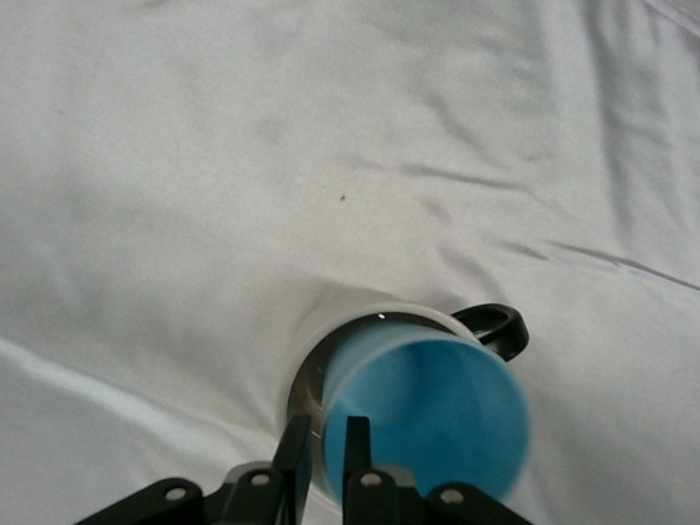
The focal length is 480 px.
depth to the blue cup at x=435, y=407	22.4 cm.
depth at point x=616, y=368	29.7 cm.
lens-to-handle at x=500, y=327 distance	26.6 cm.
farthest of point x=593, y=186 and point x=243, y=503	Point x=593, y=186.
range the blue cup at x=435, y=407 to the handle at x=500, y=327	6.9 cm.
